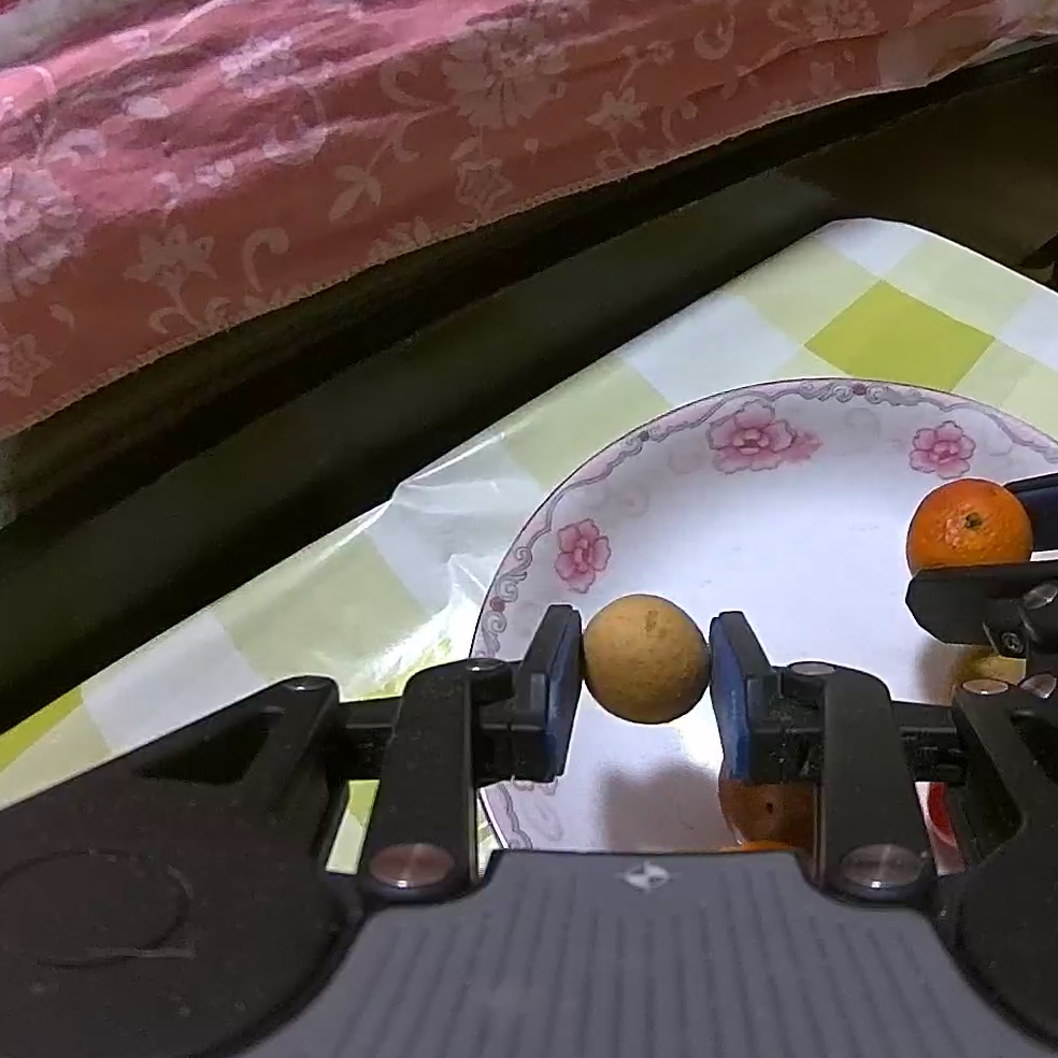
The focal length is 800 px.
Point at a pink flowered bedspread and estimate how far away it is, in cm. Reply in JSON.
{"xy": [446, 51], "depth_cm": 22.2}
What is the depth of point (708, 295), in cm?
31.1
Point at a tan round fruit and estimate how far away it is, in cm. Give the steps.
Pixel: (645, 658)
Edge pixels: (645, 595), (645, 724)
Apparent span = 724 - 595 = 129 px
True span ≈ 2.4 cm
Distance from the camera = focal length * true span / apparent span = 800 * 2.4 / 129 = 14.9 cm
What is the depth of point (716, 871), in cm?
6.1
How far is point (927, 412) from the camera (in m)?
0.228
